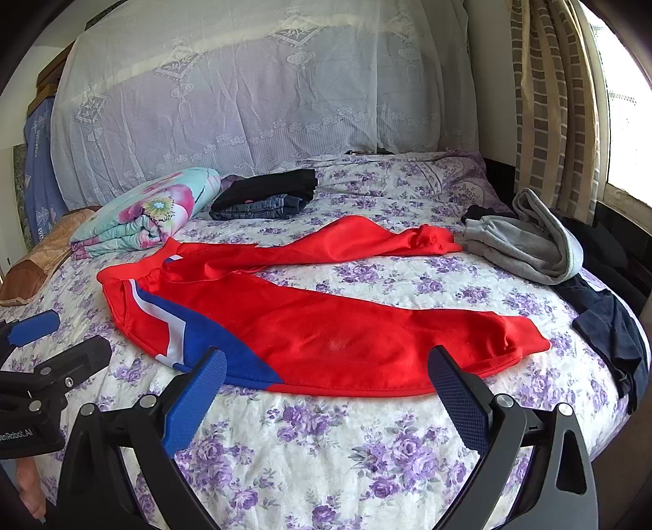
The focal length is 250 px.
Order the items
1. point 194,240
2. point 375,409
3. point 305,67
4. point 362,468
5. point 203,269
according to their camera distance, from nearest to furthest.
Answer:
point 362,468 < point 375,409 < point 203,269 < point 194,240 < point 305,67

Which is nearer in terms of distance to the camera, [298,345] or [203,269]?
[298,345]

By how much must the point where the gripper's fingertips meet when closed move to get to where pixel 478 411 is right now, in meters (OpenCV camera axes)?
(0.048, 0.006, -0.067)

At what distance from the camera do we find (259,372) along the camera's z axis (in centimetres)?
22.4

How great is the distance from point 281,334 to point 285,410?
0.308ft

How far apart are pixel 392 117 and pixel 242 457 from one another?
944 mm

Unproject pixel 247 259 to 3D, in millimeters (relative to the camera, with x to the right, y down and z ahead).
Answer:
(-126, -31, 386)

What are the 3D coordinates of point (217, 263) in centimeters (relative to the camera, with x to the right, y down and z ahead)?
(-18.1, -2.6, 38.9)

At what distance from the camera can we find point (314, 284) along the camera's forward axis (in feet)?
1.201

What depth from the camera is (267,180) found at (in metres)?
0.660

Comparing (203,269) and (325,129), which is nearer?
(203,269)

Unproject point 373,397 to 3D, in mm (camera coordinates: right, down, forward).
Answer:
(41, 105, 204)

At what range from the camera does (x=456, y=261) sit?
0.416 meters

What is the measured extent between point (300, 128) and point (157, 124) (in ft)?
1.840

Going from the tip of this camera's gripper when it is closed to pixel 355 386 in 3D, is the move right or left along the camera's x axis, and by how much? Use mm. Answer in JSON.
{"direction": "right", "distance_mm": 24}

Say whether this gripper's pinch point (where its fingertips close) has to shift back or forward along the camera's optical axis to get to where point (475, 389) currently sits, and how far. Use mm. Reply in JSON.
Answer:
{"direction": "back", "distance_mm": 57}

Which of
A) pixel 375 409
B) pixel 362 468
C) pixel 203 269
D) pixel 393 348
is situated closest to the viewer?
pixel 362 468

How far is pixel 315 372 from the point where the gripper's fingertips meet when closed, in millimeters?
108

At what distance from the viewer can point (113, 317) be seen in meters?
0.250

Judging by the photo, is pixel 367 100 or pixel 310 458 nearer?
pixel 310 458

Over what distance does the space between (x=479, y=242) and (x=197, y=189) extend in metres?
0.756

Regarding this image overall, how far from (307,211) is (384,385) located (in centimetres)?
54.9

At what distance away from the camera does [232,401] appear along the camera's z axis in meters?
0.202

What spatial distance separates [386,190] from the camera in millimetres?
709

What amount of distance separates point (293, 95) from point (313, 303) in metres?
0.749

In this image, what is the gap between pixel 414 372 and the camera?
221 millimetres

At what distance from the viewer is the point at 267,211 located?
61.9 cm
